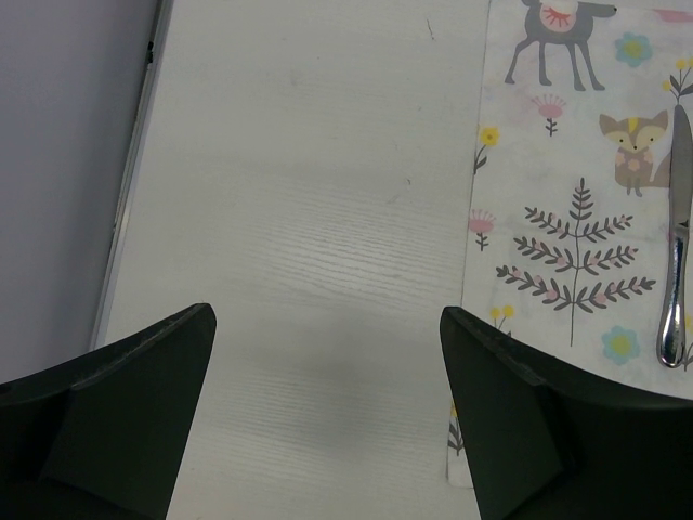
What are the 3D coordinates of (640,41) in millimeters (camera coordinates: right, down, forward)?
(219, -165, 307)

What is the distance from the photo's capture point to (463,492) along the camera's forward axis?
28.7 centimetres

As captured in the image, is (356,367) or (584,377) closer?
(584,377)

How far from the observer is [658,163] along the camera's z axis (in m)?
0.30

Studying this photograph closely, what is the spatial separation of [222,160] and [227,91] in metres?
0.05

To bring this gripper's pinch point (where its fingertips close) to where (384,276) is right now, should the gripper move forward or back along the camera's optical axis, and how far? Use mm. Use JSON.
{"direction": "forward", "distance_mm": 149}

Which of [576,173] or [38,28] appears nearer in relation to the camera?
[38,28]

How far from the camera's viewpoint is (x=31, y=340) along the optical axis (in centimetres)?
27.7

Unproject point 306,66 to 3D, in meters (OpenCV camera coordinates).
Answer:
(-0.026, -0.147, 0.310)

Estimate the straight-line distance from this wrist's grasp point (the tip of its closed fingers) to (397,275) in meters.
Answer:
0.16

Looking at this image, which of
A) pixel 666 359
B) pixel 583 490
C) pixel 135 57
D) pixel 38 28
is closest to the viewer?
pixel 583 490

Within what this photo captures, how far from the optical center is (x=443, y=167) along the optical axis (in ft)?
0.99

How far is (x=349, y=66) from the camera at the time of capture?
30.9 centimetres

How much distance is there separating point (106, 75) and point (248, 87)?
0.10m

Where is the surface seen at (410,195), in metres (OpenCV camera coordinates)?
(0.049, -0.051, 0.302)

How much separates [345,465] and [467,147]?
23.9 cm

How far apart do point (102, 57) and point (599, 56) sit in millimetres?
358

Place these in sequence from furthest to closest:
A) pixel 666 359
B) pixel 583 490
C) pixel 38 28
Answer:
1. pixel 666 359
2. pixel 38 28
3. pixel 583 490

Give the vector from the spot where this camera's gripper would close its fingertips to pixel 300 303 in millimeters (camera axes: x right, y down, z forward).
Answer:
(-24, 9, 148)

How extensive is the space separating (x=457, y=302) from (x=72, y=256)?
0.907ft

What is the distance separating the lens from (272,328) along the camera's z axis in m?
0.30

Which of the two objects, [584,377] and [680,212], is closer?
[584,377]

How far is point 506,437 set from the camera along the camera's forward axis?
9.3 cm

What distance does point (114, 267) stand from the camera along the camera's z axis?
30.3 centimetres

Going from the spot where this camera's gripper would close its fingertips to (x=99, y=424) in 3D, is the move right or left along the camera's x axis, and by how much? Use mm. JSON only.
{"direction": "left", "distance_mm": 42}

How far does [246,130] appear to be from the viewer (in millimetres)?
307

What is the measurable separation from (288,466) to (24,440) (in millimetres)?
253
